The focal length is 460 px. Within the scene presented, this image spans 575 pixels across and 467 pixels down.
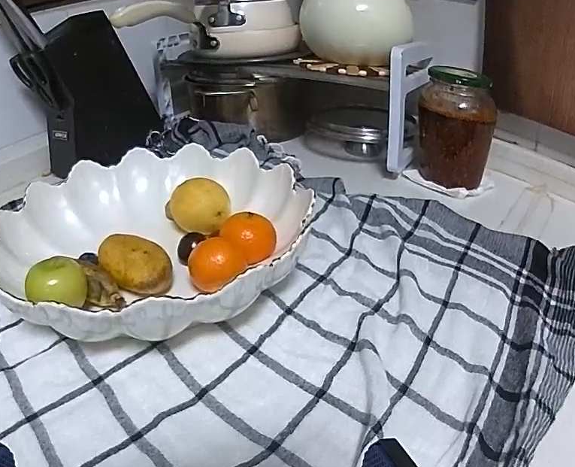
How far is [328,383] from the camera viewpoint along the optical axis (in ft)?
0.984

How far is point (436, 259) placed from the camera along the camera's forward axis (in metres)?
0.431

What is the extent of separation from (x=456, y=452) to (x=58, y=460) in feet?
0.808

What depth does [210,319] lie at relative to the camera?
30.8 cm

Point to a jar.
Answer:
(456, 127)

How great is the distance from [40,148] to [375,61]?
503 millimetres

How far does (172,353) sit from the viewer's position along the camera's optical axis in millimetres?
319

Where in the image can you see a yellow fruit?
[198,204]

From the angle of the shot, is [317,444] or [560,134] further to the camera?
[560,134]

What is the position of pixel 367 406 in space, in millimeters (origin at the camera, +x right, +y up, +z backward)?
(54, -108, -282)

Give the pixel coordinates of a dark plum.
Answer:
(189, 247)

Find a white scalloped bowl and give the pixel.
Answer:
(107,202)

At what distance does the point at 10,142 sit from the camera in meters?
0.605

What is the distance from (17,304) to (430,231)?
0.388 meters

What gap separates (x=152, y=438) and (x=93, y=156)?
0.461 metres

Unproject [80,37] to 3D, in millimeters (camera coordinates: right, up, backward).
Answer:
(-254, 269, -530)

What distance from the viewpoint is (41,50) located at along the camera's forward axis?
1.632ft

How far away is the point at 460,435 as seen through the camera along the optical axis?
0.851 ft

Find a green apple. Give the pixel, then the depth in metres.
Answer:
[55, 281], 0.306 metres

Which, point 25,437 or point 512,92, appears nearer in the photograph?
point 25,437

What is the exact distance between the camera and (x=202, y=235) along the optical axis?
0.404 meters

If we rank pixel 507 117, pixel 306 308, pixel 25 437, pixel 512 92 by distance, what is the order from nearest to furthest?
1. pixel 25 437
2. pixel 306 308
3. pixel 512 92
4. pixel 507 117

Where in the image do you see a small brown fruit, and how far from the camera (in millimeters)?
[104,289], 337 millimeters
